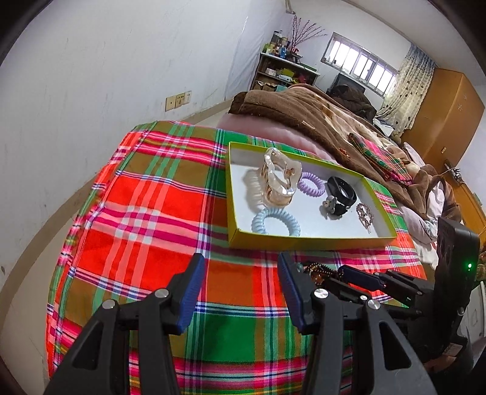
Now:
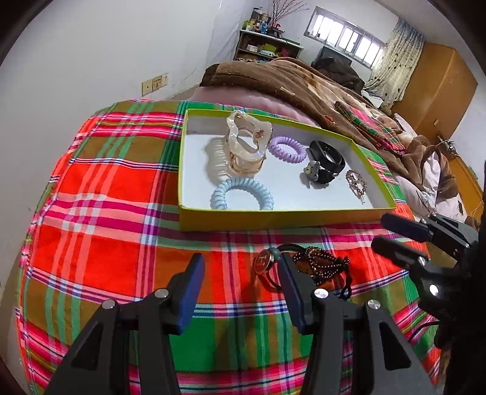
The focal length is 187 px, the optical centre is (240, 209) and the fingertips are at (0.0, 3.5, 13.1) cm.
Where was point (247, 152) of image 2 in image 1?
[283, 188]
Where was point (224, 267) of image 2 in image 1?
[263, 279]
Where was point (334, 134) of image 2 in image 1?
[348, 170]
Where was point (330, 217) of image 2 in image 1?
[342, 243]
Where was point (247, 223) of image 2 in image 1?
[281, 245]
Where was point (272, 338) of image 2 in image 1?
[297, 335]
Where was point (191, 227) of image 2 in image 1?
[240, 246]
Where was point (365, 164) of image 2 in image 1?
[373, 197]
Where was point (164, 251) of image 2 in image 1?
[216, 264]
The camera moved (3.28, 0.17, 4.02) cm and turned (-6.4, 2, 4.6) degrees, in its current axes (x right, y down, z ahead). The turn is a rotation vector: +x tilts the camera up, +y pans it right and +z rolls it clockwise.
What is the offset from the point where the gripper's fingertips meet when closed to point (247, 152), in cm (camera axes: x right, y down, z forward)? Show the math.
Match in image 1: (283, 188)
Lens distortion: small
With the camera's turn undone = (283, 188) rotated by (6.4, -2, -4.6) degrees = (274, 164)
Shift in x = 274 − 247 = 27 px
Pixels from centre = 274 − 240 = 34 px
Depth = (focal length × move right − pixels from centre × move ahead) ÷ shift = (187 × 3.28 − 34 × 4.02) ÷ 27 = (613.36 − 136.68) ÷ 27 = 476.68 ÷ 27 = 17.7 cm
Right of the camera = (x − centre x) × depth ÷ focal length = (247 − 240) × 17.7 ÷ 187 = 0.7 cm
Down from the camera = (y − centre y) × depth ÷ focal length = (152 − 209) × 17.7 ÷ 187 = -5.4 cm
Offset = (right, down, depth) − fingertips = (0.7, -5.4, 17.7) − (0.0, 3.5, 13.1) = (0.7, -8.9, 4.6) cm
Between the fingers? no
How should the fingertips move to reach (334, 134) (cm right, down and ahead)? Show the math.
Match in image 1: (348, 170)
Lens distortion: too large to triangulate
Estimated depth ≈ 26.6 cm
Right of the camera ≈ 15.7 cm
Down from the camera ≈ -12.6 cm
Offset = (right, down, depth) − fingertips = (15.7, -12.6, 26.6) − (0.0, 3.5, 13.1) = (15.7, -16.1, 13.5) cm
Between the fingers? no
